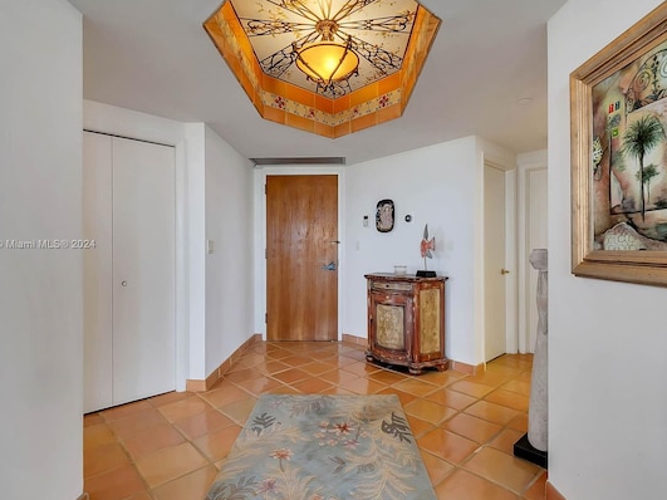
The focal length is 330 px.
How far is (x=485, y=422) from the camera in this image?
220 cm

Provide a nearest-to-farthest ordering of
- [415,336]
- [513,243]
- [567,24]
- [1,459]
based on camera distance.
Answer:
[1,459]
[567,24]
[415,336]
[513,243]

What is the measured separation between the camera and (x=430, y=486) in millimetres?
1590

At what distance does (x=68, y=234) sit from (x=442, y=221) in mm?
2868

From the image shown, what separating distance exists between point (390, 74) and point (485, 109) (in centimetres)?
74

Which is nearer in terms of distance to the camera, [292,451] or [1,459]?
[1,459]

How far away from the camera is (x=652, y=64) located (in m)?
0.99

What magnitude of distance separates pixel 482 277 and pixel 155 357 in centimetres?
288

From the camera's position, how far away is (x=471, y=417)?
2.27m

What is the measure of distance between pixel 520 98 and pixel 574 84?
102cm

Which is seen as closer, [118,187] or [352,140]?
[118,187]

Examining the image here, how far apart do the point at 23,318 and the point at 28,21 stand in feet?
3.44

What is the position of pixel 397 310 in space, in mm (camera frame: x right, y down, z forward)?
(597, 565, 3121)

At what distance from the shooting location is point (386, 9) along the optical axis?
179 centimetres

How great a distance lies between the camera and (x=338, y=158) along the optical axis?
374 centimetres

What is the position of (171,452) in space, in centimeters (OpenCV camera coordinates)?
(-90, 113, 190)

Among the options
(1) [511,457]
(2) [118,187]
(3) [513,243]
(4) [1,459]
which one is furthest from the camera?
(3) [513,243]

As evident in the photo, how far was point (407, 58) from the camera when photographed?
2177mm

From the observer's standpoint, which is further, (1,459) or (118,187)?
(118,187)

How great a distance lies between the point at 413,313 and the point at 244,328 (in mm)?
1874

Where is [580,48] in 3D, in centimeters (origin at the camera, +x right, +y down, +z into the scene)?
(96, -78, 128)

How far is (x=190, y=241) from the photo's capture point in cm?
273

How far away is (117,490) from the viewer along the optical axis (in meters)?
1.60
